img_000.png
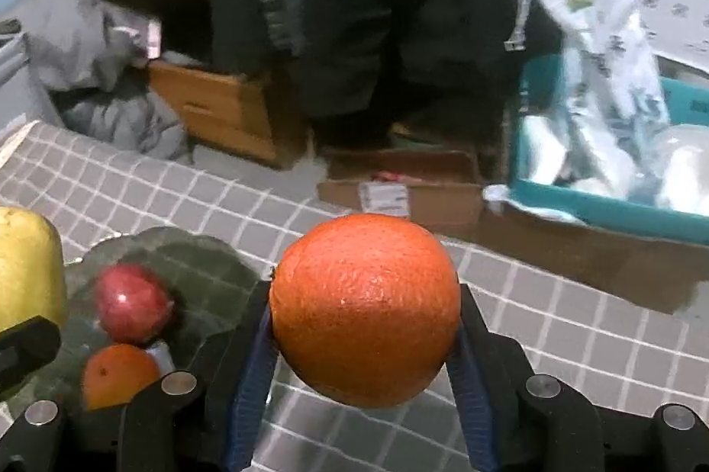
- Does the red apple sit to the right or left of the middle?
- Left.
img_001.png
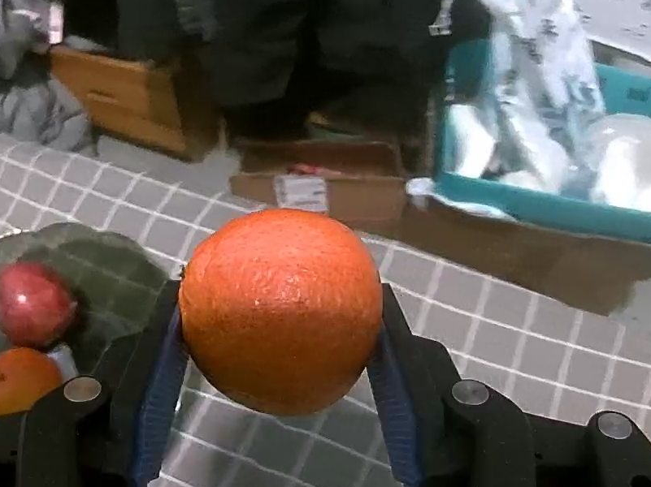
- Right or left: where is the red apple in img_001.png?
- Left.
